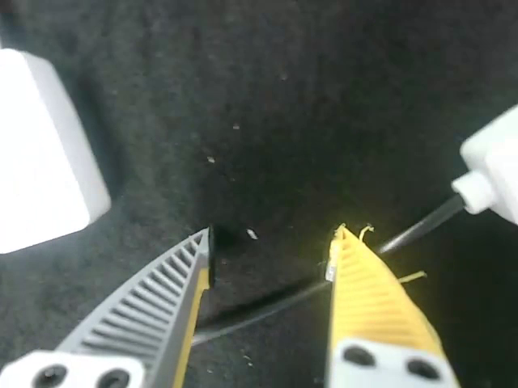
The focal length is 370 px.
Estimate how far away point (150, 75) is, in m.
0.117
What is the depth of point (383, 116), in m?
0.120
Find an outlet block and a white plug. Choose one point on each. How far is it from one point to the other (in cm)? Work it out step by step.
Outlet block: pixel (40, 162), depth ≈ 10.5 cm
White plug: pixel (494, 170), depth ≈ 10.3 cm
Offset across the image ≈ 12.8 cm
Depth offset = 10.5 − 10.3 = 0.2 cm
Total distance = √(offset across the image² + depth offset²) = √(12.8² + 0.2²) = 12.8 cm
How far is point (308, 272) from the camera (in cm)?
13.1
